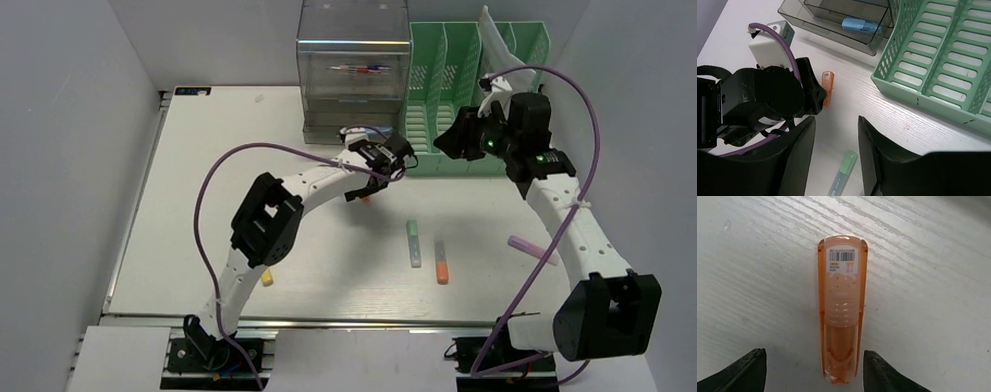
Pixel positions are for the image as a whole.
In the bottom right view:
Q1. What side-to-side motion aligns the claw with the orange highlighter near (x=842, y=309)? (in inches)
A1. right: 0.6 in

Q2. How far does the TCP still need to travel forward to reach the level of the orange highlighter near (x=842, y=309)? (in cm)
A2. 2.8 cm

